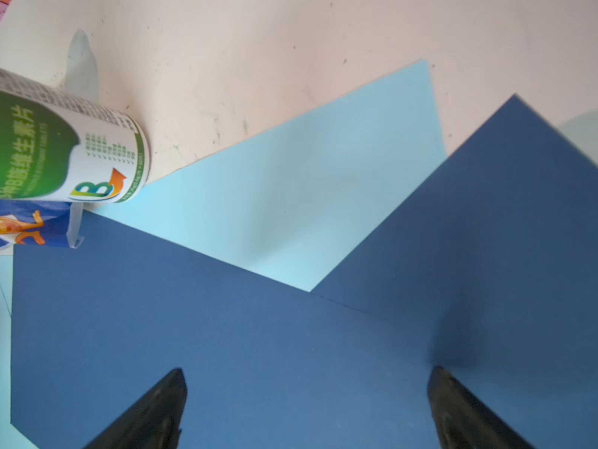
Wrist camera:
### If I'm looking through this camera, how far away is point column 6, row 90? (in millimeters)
Estimated at 103 millimeters.

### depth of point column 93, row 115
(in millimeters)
Estimated at 130 millimeters.

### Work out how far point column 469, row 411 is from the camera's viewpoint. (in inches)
Looks like 2.7 inches.

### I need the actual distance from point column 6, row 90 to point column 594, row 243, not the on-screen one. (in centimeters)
My estimate is 22.4 centimeters.

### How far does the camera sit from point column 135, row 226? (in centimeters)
Looks like 16.6 centimeters.

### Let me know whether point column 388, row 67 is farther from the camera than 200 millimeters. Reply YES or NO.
NO.

